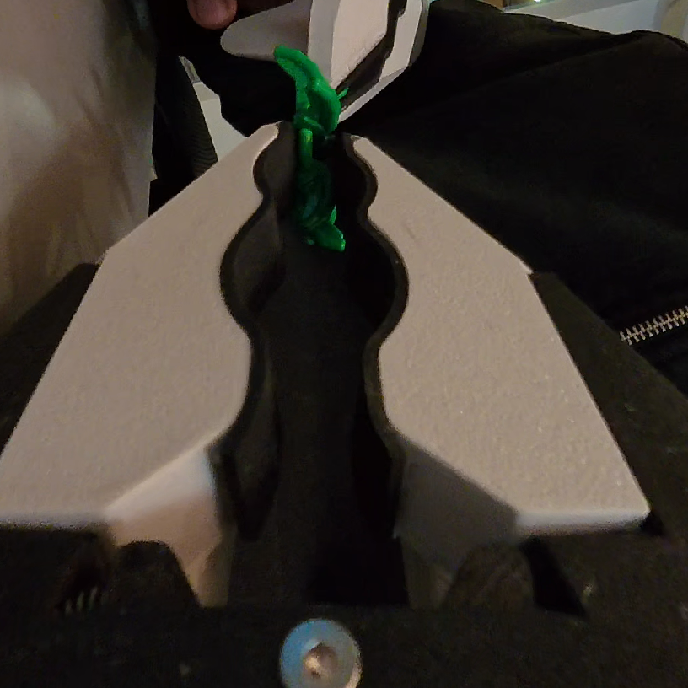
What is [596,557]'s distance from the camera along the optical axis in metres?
0.067

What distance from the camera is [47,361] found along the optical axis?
0.081 m

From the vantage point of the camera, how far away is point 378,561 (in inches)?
9.70

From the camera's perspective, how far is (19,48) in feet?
0.459

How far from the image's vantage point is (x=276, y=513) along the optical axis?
0.780 ft

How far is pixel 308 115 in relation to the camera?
134mm

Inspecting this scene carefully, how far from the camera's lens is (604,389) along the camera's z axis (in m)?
0.080
